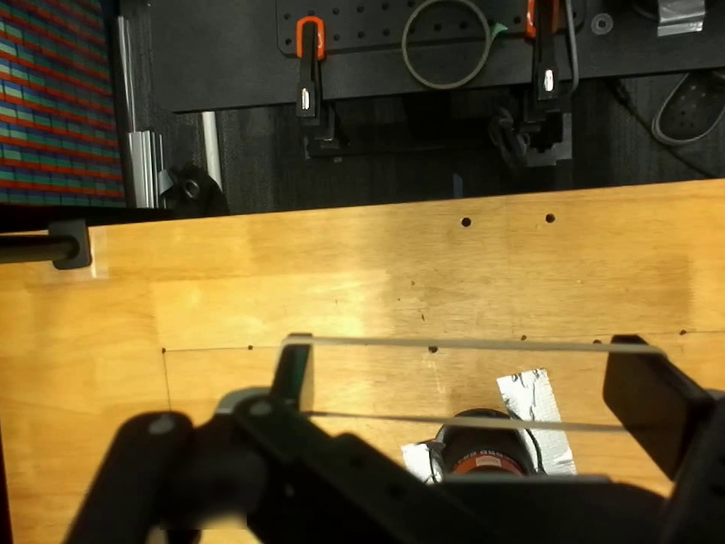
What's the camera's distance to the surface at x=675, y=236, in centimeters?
That's 52.3 centimeters.
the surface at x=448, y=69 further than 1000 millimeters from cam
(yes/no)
No
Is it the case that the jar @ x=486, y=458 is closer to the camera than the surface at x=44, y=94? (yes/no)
Yes
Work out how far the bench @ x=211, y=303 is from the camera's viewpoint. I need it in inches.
Estimated at 23.9 inches.
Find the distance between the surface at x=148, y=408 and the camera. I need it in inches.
I'd say 24.8 inches.
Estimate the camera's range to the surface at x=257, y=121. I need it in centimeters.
The surface at x=257, y=121 sits about 136.2 centimeters away.
